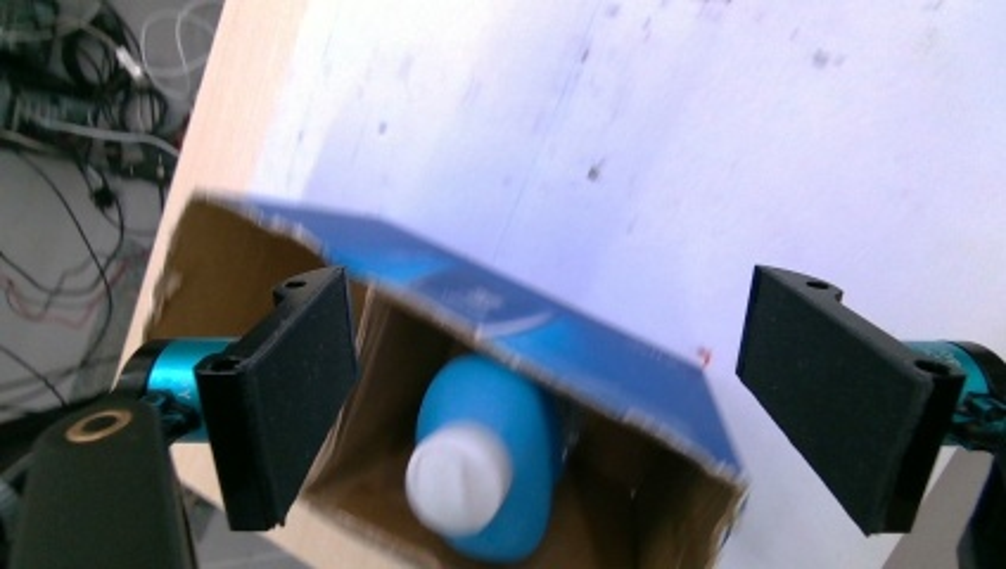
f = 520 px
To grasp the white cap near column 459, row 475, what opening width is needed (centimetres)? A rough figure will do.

3 centimetres.

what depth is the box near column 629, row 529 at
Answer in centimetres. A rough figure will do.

29 centimetres.

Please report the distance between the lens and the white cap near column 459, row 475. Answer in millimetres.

159 millimetres.

